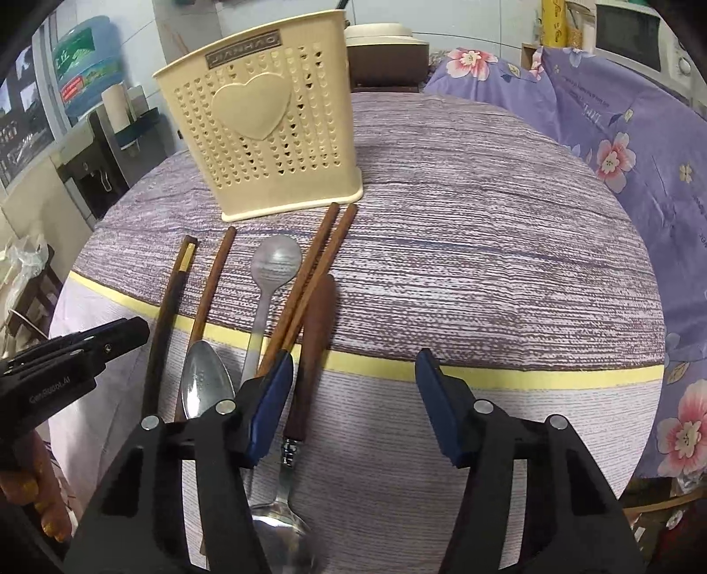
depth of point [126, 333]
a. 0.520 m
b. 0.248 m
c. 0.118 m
c.
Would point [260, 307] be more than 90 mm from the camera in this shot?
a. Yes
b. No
a.
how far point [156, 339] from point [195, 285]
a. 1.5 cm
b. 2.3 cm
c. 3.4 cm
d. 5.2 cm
d.
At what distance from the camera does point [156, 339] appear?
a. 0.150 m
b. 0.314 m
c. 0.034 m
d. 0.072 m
a.
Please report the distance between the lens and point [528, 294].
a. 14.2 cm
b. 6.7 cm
a.
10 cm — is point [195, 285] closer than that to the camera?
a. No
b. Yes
a.
